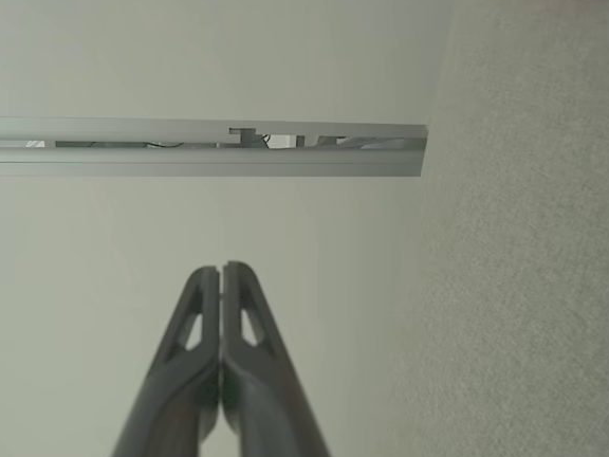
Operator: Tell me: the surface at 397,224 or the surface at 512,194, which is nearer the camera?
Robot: the surface at 512,194
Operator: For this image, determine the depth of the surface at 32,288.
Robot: 25.2 in
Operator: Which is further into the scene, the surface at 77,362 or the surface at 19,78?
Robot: the surface at 77,362
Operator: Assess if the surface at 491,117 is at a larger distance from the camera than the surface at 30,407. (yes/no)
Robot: no
